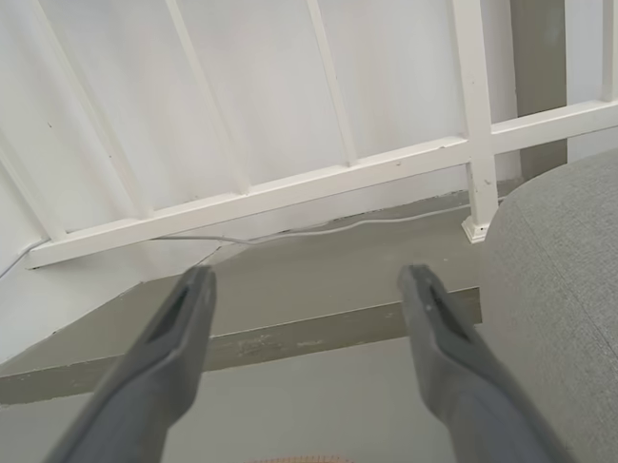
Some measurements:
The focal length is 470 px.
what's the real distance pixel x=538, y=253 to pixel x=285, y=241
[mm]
674

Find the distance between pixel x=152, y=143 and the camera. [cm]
100.7

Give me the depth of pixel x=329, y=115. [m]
0.972

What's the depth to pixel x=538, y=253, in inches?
14.3

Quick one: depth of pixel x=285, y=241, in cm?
99.8

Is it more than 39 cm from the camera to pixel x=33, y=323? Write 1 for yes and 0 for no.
1

